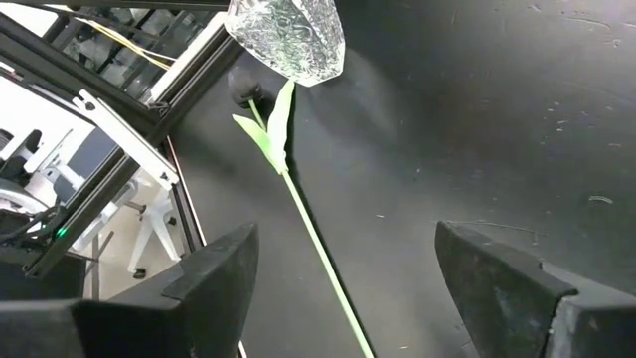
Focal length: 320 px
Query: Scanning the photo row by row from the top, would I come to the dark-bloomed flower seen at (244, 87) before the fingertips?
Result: Yes.
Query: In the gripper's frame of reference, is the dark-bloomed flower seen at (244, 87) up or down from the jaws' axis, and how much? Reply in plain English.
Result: The gripper's vertical error to the dark-bloomed flower seen at (244, 87), expressed in its own frame, is 28 mm up.
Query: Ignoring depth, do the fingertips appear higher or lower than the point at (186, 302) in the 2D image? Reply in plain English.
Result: In the 2D image, the fingertips appear higher than the point at (186, 302).
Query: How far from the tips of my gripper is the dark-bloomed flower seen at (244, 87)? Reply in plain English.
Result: The dark-bloomed flower seen at (244, 87) lies roughly 257 mm from the fingertips.
